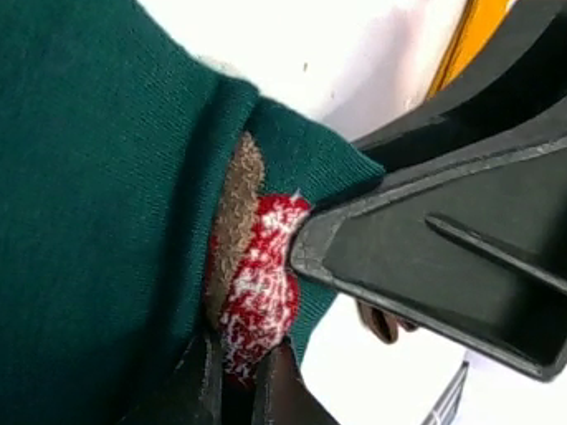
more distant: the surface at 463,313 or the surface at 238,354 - The surface at 463,313.
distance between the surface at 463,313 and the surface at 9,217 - 108 mm.
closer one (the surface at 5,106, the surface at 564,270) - The surface at 5,106.
